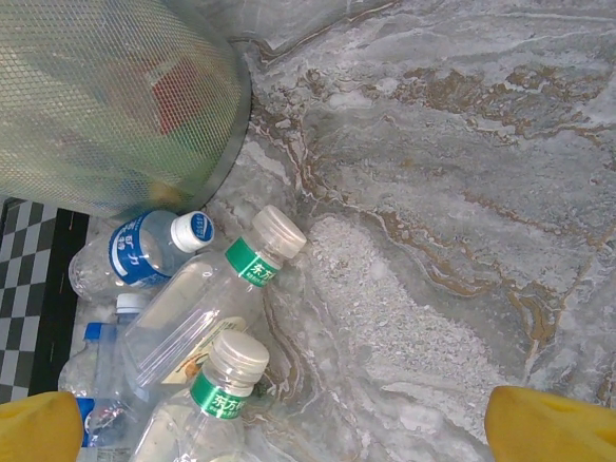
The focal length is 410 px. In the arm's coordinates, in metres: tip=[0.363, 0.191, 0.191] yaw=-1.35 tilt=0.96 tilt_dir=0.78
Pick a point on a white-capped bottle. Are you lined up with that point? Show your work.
White-capped bottle: pixel (190, 447)
Going straight down, the gripper lands at: (475, 396)
Offset right in the image ≈ -0.168 m
Offset up in the image ≈ -0.030 m
Image right, in the arm's axes = (cos(yaw), sin(yaw)) = (cos(-1.35), sin(-1.35)) = (0.219, -0.976)
Image up, in the arm's axes = (-sin(yaw), cos(yaw)) = (0.976, 0.219)
Move = offset right × image right + offset up × image up = -0.168 × (0.219, -0.976) + (-0.030) × (0.976, 0.219) = (-0.066, 0.157) m
New position = tip + move = (0.363, 0.191) + (-0.066, 0.157) = (0.297, 0.348) m
Distance to move = √((-0.066)² + 0.157²) = 0.170 m
Lined up (within 0.02 m)? 0.170 ≥ 0.02, so no
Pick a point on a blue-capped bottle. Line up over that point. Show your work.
Blue-capped bottle: pixel (134, 258)
Going straight down, the gripper lands at: (475, 396)
Offset right in the image ≈ -0.233 m
Offset up in the image ≈ 0.111 m
Image right, in the arm's axes = (cos(yaw), sin(yaw)) = (cos(-1.35), sin(-1.35)) = (0.219, -0.976)
Image up, in the arm's axes = (-sin(yaw), cos(yaw)) = (0.976, 0.219)
Move = offset right × image right + offset up × image up = -0.233 × (0.219, -0.976) + 0.111 × (0.976, 0.219) = (0.057, 0.252) m
New position = tip + move = (0.363, 0.191) + (0.057, 0.252) = (0.420, 0.443) m
Distance to move = √(0.057² + 0.252²) = 0.258 m
Lined up before moving (within 0.02 m)? 0.258 ≥ 0.02, so no
